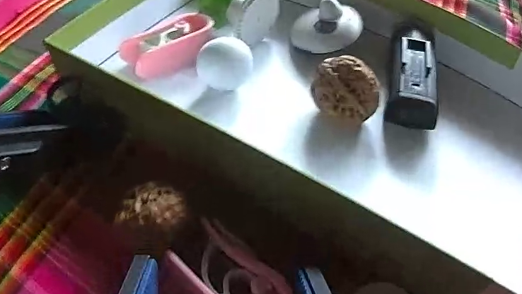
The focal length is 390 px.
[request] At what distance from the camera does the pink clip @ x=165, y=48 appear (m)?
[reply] 0.183
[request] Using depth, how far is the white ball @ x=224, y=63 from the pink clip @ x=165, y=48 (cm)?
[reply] 3.3
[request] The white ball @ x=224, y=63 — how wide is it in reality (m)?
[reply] 0.026
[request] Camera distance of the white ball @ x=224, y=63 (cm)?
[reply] 17.2
